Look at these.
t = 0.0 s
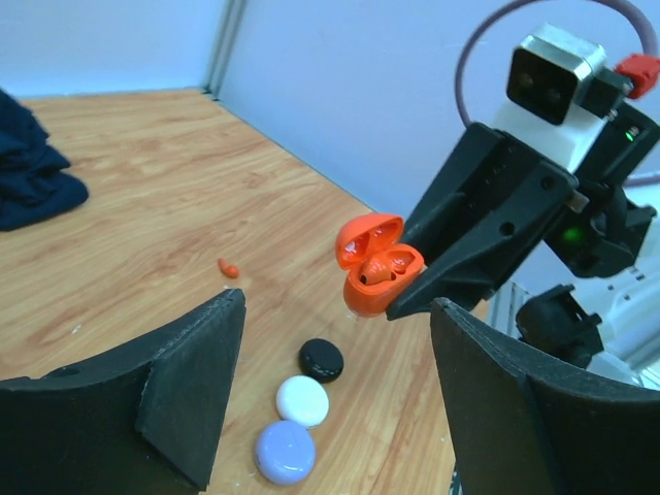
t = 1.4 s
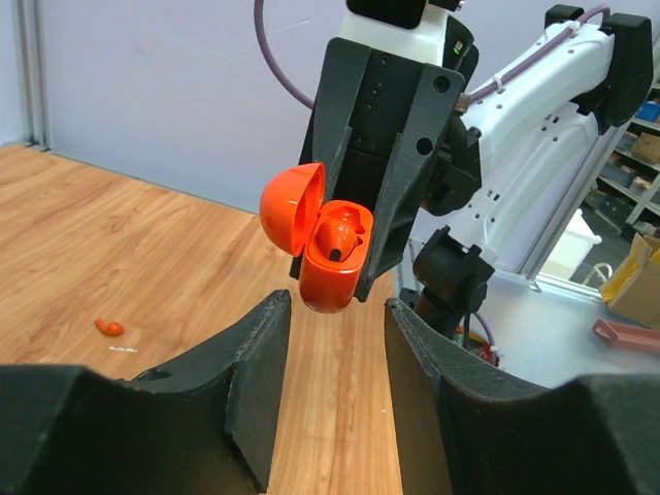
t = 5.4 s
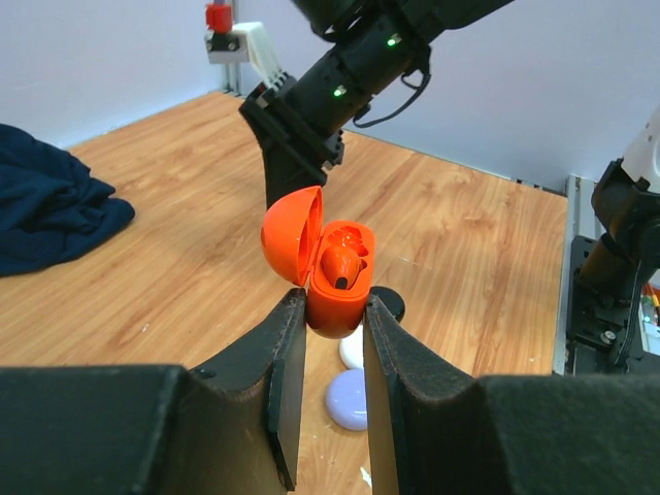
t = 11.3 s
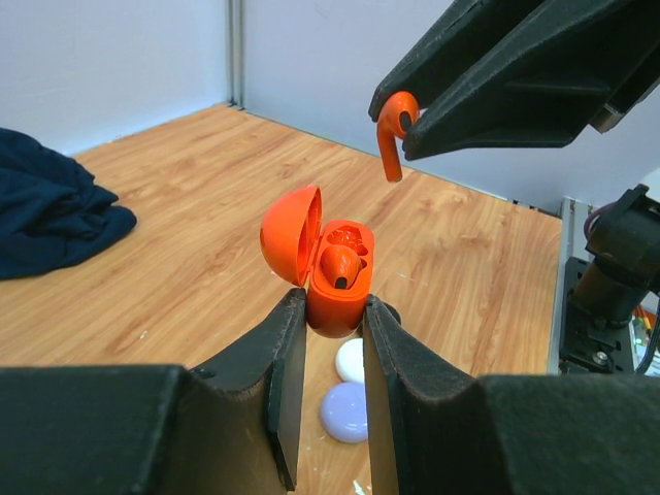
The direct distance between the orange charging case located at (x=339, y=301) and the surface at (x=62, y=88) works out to 67.0 cm.
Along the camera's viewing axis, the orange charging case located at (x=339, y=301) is 12.5 cm out.
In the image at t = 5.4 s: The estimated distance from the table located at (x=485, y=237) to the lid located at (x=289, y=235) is 46.4 cm.
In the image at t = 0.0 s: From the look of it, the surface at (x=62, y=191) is 42.0 cm from the camera.
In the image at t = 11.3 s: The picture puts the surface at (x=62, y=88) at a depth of 59.0 cm.
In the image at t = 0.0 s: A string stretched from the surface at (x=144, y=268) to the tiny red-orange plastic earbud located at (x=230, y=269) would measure 9.0 cm.
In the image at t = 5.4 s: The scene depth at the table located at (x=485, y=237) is 53.6 cm.
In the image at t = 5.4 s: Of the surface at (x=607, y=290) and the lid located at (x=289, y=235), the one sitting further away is the surface at (x=607, y=290).
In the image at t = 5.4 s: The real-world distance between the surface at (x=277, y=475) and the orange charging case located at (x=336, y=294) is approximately 5.5 cm.
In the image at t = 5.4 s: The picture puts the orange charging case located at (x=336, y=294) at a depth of 12.5 cm.
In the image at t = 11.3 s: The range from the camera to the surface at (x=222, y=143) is 71.3 cm.
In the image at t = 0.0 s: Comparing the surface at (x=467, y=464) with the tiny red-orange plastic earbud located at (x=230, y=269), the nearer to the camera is the surface at (x=467, y=464).
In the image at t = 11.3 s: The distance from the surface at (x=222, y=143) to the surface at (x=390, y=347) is 69.0 cm.
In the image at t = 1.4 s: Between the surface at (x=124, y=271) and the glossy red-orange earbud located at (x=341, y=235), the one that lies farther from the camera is the surface at (x=124, y=271).
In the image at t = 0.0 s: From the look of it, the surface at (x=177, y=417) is 9.1 cm from the camera.
